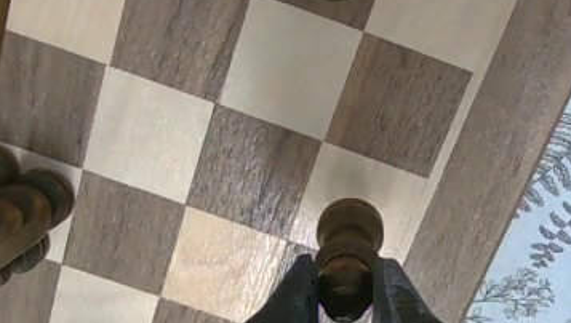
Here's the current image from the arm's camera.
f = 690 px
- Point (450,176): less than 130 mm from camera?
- No.
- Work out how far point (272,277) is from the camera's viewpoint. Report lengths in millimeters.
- About 199 mm.
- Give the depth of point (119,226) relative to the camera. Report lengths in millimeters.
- About 200 mm.
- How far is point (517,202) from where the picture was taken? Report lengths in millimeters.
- About 182 mm.
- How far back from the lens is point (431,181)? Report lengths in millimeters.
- About 184 mm.
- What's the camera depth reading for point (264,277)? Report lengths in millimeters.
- About 199 mm.
